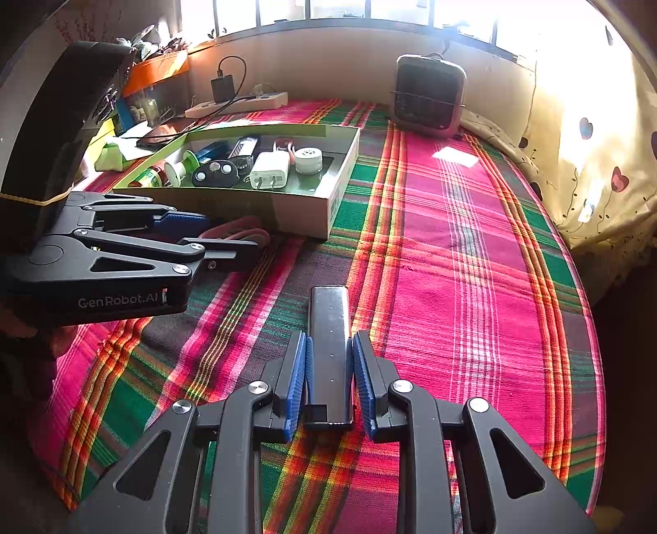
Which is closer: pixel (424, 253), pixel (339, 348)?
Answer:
pixel (339, 348)
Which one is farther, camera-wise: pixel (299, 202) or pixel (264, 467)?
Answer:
pixel (299, 202)
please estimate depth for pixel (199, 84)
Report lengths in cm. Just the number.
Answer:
52.7
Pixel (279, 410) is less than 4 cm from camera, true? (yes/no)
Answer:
no
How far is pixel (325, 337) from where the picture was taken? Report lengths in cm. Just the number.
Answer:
12.0
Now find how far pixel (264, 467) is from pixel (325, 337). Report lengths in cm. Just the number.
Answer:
7.1
